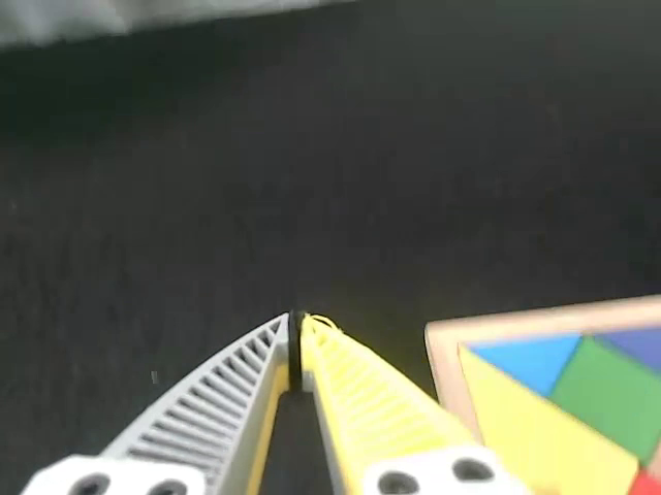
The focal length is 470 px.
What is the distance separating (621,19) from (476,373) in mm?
286

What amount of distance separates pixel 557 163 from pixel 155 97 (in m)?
0.244

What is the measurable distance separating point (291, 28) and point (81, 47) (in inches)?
6.17

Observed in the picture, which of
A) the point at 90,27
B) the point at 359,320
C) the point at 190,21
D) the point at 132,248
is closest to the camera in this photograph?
the point at 359,320

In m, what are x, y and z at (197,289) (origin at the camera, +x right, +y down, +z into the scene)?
(-0.056, 0.022, 0.217)

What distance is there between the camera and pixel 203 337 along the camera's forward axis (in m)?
0.202

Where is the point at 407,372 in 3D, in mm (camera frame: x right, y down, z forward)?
(35, 52, 187)

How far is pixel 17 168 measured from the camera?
0.904 ft

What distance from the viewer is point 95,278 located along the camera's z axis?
0.224 m

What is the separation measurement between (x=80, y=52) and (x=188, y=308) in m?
0.245

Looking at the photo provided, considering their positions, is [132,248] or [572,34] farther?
[572,34]

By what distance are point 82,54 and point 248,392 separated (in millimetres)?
337

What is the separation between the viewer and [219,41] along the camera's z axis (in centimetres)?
34.0

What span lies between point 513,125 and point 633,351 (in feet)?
0.445

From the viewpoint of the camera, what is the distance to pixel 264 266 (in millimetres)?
221

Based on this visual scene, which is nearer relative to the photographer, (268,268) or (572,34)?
(268,268)

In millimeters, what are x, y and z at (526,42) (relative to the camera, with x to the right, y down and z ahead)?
(136, -131, 311)

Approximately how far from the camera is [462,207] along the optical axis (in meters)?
0.233

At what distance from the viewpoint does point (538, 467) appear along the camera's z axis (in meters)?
0.163

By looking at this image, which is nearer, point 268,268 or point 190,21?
point 268,268

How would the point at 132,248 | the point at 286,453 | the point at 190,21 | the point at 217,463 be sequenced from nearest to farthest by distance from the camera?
1. the point at 217,463
2. the point at 286,453
3. the point at 132,248
4. the point at 190,21

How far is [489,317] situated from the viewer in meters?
0.198

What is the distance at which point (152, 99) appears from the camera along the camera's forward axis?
305mm
